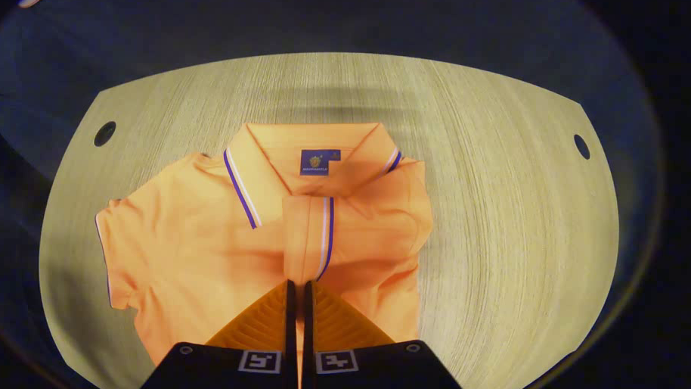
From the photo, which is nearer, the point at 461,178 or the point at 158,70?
the point at 461,178

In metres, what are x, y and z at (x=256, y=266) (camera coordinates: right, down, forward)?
(-0.074, 0.072, 0.190)

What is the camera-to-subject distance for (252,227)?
0.673 feet

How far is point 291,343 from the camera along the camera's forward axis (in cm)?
8.2

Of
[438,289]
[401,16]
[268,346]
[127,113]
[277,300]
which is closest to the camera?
[268,346]

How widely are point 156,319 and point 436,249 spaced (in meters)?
0.28

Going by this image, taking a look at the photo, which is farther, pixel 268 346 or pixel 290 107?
pixel 290 107

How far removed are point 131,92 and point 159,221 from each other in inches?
12.01

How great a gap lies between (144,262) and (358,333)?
22.6 cm

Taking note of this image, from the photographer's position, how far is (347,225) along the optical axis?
194 mm

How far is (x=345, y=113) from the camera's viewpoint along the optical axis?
0.26 metres

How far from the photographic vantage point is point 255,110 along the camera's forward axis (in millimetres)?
257

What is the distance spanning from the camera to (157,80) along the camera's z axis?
0.27 meters

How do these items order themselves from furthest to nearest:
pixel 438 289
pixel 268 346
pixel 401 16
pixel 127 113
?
pixel 127 113
pixel 401 16
pixel 438 289
pixel 268 346

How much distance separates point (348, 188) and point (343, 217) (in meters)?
0.04

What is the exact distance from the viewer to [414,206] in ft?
0.69

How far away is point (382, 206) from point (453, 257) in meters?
0.09

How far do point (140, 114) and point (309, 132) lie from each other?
275 millimetres

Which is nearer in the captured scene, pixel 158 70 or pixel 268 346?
pixel 268 346

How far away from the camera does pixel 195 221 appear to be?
201 millimetres

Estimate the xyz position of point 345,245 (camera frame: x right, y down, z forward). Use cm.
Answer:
(0.1, 4.6, 18.8)

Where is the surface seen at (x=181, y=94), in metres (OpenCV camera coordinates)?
(-0.232, -0.168, 0.263)

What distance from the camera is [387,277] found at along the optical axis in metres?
0.19
